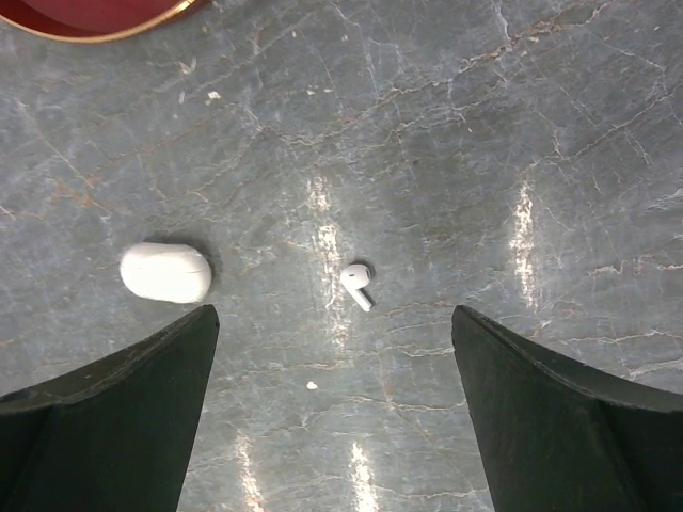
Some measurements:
What's the distance to the surface at (625, 300) from the camera position in millimetres?
=> About 223 millimeters.
how far away is the surface at (513, 154) from the surface at (238, 402)
(Unit: millimetres)
=> About 256 millimeters.
Is the surface at (513, 154) further away from the camera than the surface at (507, 372)? Return a boolean.
=> True
